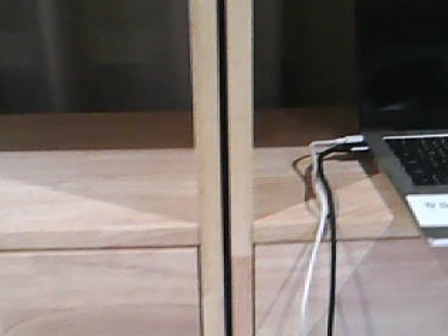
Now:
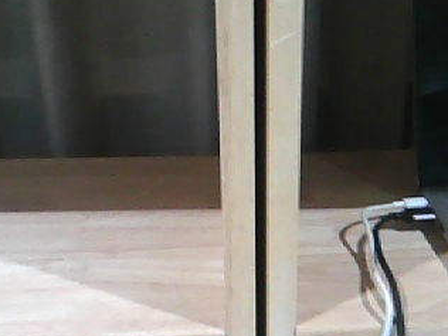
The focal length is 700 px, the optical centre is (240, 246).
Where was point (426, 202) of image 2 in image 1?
[362, 138]
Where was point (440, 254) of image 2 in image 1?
[370, 175]
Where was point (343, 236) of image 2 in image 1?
[295, 165]
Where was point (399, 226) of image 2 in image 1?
[339, 156]
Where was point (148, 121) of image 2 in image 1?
[136, 85]
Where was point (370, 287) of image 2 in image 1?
[312, 196]
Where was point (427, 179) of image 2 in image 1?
[365, 122]
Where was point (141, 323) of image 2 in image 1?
[132, 221]
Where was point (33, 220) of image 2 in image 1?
[43, 156]
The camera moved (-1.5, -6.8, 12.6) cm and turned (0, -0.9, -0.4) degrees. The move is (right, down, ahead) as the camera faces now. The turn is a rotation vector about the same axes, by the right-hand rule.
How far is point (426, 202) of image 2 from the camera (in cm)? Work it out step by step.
Same point in image 1: (362, 138)
Lens distortion: small
Without the rotation = (362, 138) rotated by (0, 0.9, 0.4) degrees = (374, 139)
Parallax in y = 139 - 202 = -63 px
Pixels from centre = 139 - 246 = -107 px
Depth = (focal length * move down - pixels from centre * move ahead) / parallax = (700 * (-6.8) - (-107) * 12.6) / (-63) = (-4760 - (-1348.2)) / (-63) = -3411.8 / (-63) = 54.2 cm
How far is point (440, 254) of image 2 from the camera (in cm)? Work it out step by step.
Same point in image 1: (370, 175)
Lens distortion: small
Without the rotation = (370, 175) rotated by (0, 0.9, 0.4) degrees = (382, 176)
Parallax in y = 176 - 254 = -78 px
Pixels from centre = 176 - 246 = -70 px
Depth = (focal length * move down - pixels from centre * move ahead) / parallax = (700 * (-6.8) - (-70) * 12.6) / (-78) = (-4760 - (-882)) / (-78) = -3878 / (-78) = 49.7 cm
